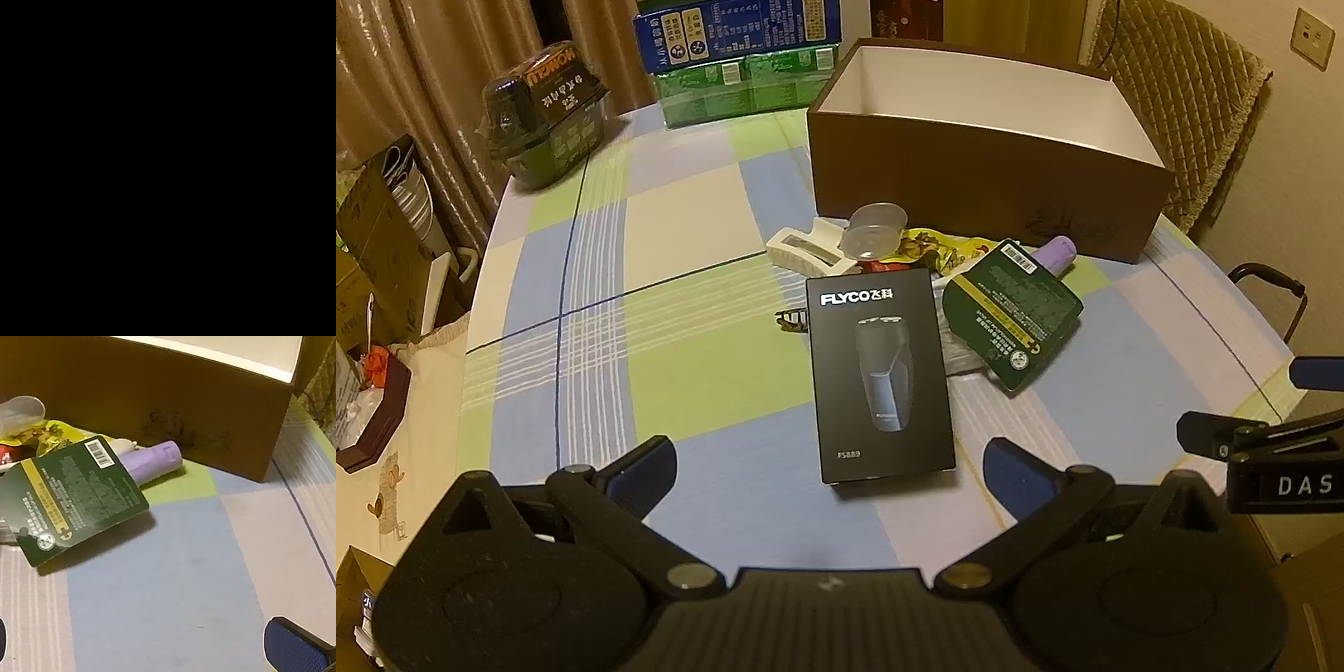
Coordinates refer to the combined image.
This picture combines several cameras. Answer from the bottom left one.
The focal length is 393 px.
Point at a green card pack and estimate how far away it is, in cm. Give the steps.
Position in the image: (74, 501)
Opposite edges: (8, 525), (123, 466)
Size in pixels = sqrt((123 - 8)**2 + (525 - 466)**2) = 129 px
Actual size ~ 10.9 cm
Depth = focal length * actual size / size in pixels = 393 * 10.9 / 129 = 33.2 cm
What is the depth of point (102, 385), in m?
0.360
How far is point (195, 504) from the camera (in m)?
0.355
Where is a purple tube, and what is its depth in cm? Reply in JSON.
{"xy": [154, 462], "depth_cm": 36.0}
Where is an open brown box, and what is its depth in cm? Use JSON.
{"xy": [131, 397], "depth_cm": 36.0}
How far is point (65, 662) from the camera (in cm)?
26.2
